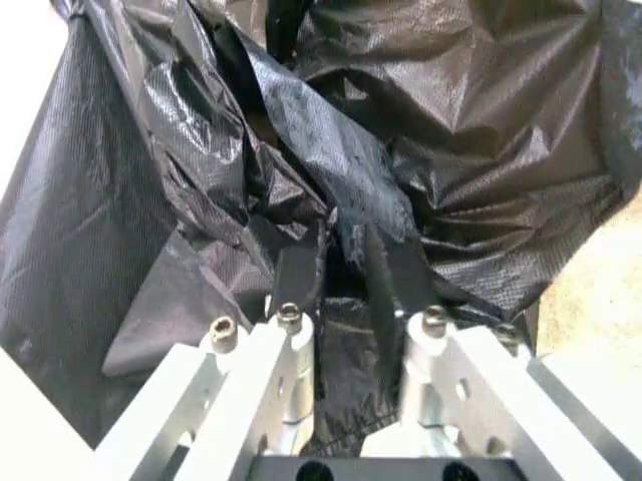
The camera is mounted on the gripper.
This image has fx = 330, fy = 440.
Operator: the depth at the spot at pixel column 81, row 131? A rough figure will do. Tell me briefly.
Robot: Maybe 211 mm.
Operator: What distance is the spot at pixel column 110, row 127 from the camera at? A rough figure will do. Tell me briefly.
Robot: It's roughly 222 mm from the lens.
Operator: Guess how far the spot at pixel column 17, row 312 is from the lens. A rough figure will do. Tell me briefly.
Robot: That's 183 mm.
